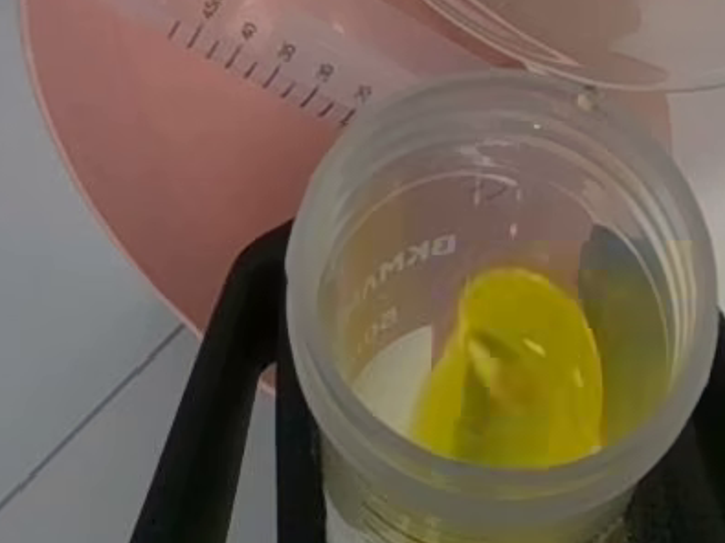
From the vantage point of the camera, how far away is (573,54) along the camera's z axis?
19.1 centimetres

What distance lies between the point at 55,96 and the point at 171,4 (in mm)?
48

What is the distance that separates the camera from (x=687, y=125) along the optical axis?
276 mm

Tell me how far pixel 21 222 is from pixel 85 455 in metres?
0.112

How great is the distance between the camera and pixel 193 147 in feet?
0.997

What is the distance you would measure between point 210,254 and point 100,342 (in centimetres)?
14.2

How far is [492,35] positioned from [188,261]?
0.151 m

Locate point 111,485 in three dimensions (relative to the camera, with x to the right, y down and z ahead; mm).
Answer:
(-101, 86, 472)

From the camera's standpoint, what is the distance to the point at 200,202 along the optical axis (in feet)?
1.007

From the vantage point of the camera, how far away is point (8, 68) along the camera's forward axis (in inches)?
13.89

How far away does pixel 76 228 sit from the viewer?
40.4 centimetres

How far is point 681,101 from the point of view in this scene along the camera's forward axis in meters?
0.273

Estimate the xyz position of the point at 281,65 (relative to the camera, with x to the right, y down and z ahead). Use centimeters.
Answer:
(-1.7, -4.3, 25.0)

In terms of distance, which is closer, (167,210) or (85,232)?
(167,210)

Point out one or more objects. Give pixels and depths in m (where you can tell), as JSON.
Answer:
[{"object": "yellow tube", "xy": [500, 387]}, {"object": "bowl", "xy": [116, 114], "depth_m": 0.290}, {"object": "empty tube", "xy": [263, 28], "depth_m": 0.245}]

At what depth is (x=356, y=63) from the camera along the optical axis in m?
0.248
